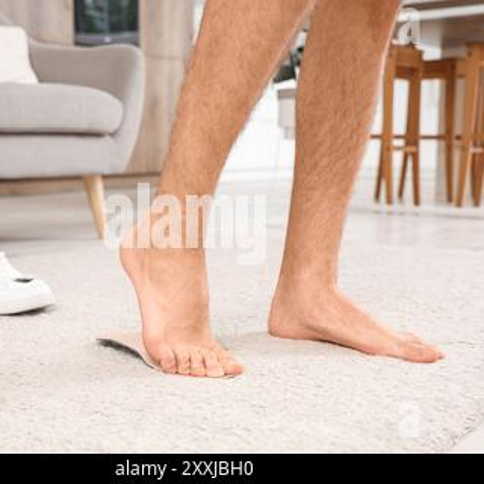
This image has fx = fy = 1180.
Q1. What is the depth value of the spot at pixel (x=62, y=102), in centimetres?
A1. around 314 cm

Q2. What is the depth value of the orthopedic insole seen at (x=132, y=347), in centimetres?
A2. around 179 cm

Q3. What is the depth value of the spot at pixel (x=350, y=117), in centimetres?
A3. around 184 cm

